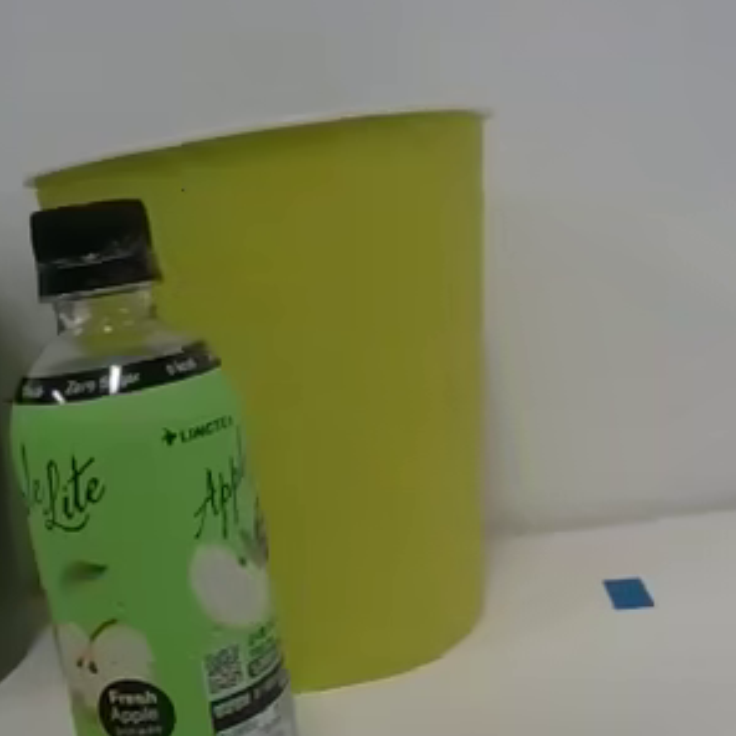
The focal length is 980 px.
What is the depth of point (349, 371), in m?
0.38
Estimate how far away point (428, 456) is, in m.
0.41
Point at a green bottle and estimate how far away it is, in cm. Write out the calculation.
Position in the image: (145, 523)
Opposite edges: (48, 598), (264, 551)
Size in pixels = √((264 - 48)² + (598 - 551)²) = 221 px
True size ≈ 5.8 cm
Distance from the camera = focal length × true size / size in pixels = 980 × 5.8 / 221 = 25.7 cm
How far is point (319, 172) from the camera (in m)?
0.35
